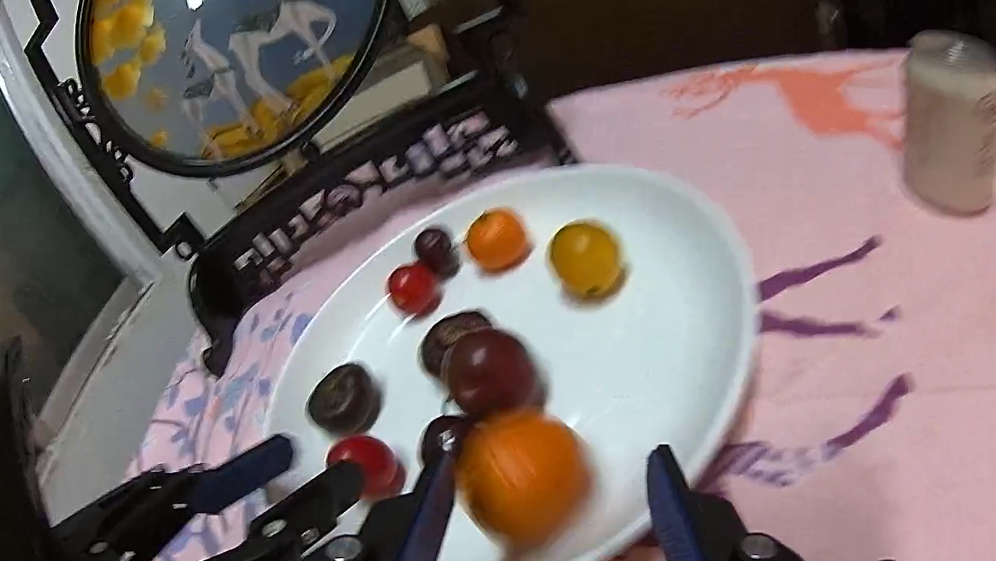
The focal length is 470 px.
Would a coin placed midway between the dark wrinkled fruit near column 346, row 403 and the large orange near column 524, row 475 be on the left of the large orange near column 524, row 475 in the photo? yes
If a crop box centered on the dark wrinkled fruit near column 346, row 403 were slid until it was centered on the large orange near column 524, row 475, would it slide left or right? right
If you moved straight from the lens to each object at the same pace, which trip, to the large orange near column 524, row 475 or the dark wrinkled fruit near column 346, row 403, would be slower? the dark wrinkled fruit
